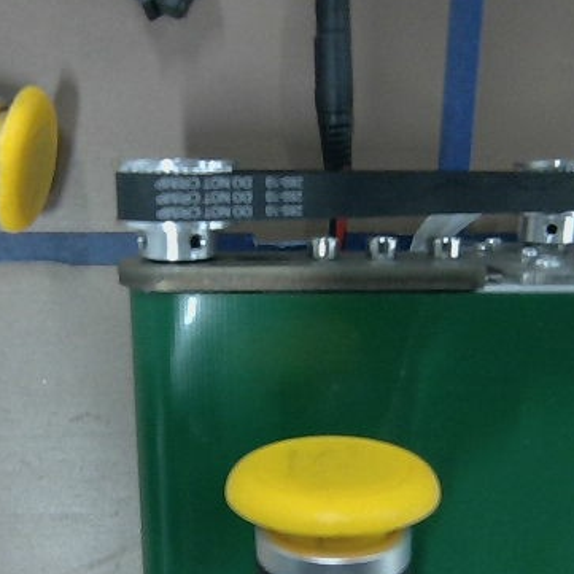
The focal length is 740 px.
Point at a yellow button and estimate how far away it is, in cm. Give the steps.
Pixel: (326, 485)
Opposite edges: (226, 486), (438, 486)
Size in pixels = 438 - 226 = 212 px
Actual size ≈ 4.0 cm
Distance = focal length * actual size / size in pixels = 740 * 4.0 / 212 = 14.0 cm
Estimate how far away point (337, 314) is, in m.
0.165
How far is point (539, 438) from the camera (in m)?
0.181
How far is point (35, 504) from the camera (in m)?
0.251
